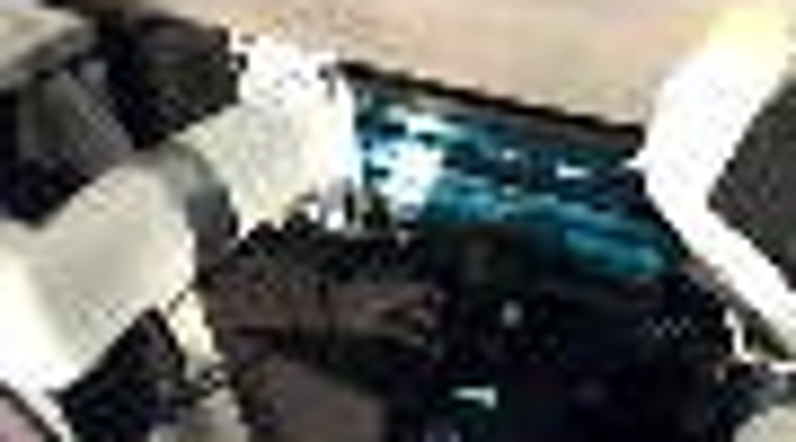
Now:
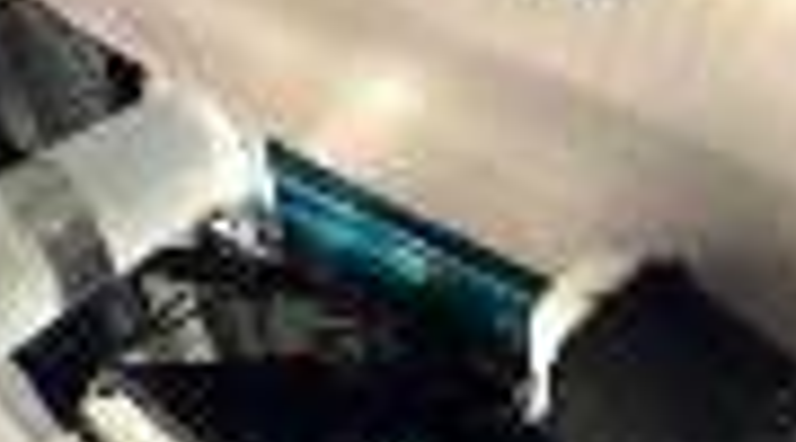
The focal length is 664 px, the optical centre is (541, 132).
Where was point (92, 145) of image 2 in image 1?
[204, 132]
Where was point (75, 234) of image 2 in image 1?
[206, 196]
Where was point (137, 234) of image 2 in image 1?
[245, 199]
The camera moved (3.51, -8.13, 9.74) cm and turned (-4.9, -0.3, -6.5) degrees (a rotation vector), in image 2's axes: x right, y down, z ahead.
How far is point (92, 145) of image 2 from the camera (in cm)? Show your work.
Same point in image 1: (204, 132)
Lens distortion: too large to triangulate
Depth by eye: about 38.1 cm
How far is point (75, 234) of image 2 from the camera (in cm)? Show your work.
Same point in image 1: (206, 196)
Lens distortion: too large to triangulate
Depth by eye: about 34.7 cm
